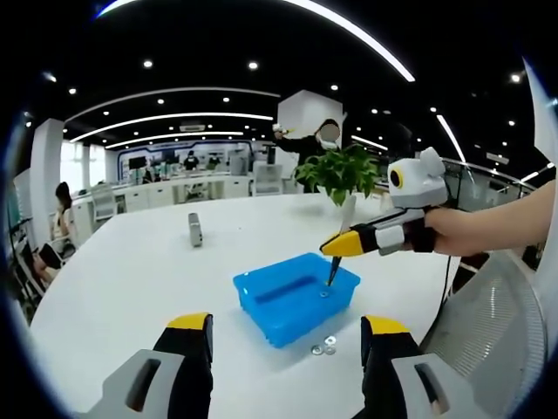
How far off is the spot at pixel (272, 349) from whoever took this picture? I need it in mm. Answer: Its depth is about 198 mm.
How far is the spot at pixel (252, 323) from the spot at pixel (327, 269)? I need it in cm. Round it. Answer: Around 16 cm.
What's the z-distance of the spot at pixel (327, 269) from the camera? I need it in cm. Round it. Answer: Roughly 32 cm from the viewpoint.
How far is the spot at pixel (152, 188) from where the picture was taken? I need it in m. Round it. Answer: It's about 1.98 m away.
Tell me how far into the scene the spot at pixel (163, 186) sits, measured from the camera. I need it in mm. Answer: Roughly 2072 mm from the viewpoint.
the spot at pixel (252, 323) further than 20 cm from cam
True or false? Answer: true
